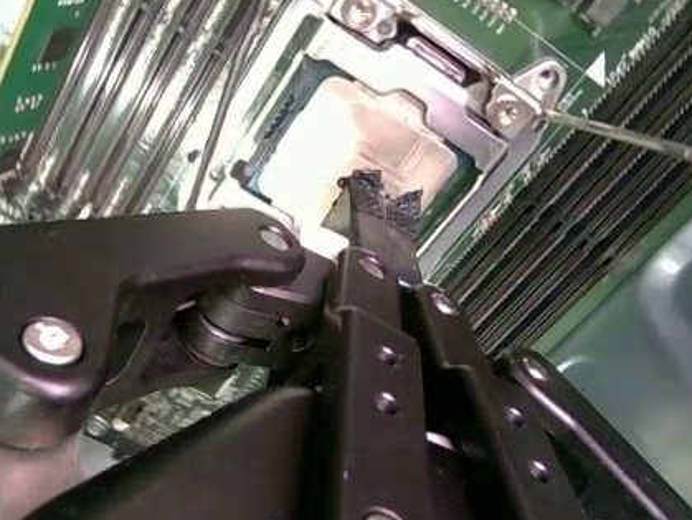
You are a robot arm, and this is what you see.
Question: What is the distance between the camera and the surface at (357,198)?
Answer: 0.154 m

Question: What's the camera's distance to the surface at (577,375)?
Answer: 0.204 m

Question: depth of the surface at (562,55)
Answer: 0.170 m

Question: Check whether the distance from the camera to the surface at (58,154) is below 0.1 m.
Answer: no

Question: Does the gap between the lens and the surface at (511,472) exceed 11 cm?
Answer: no

